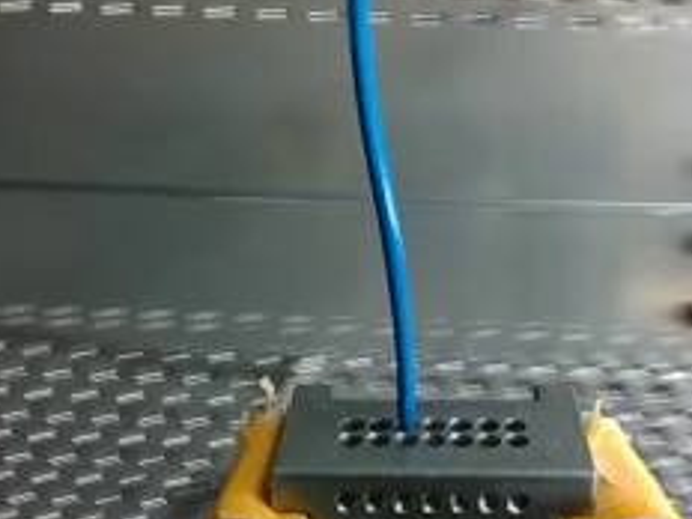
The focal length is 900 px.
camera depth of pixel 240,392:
0.396 meters
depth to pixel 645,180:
0.356 meters
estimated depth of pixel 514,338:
0.377 meters
